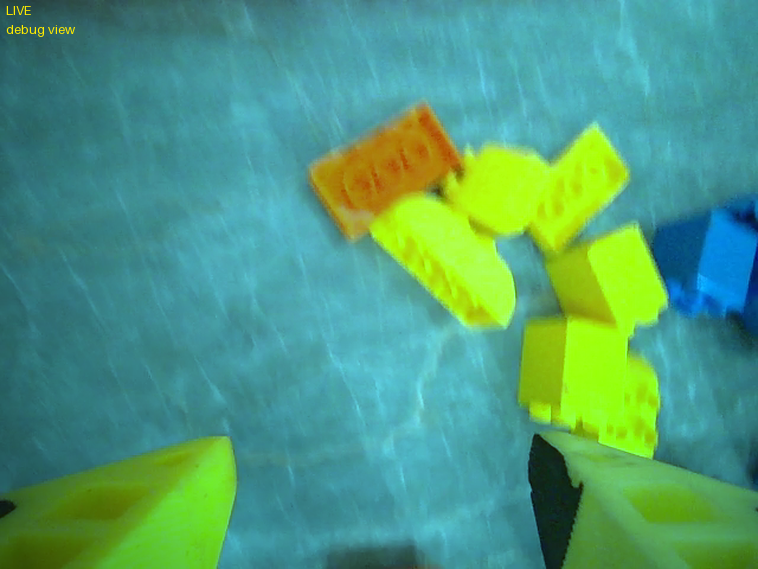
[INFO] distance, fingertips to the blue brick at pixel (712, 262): 0.212 meters
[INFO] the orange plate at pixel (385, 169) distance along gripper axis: 0.135 meters
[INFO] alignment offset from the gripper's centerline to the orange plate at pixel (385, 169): right 0.002 meters, then up 0.029 meters
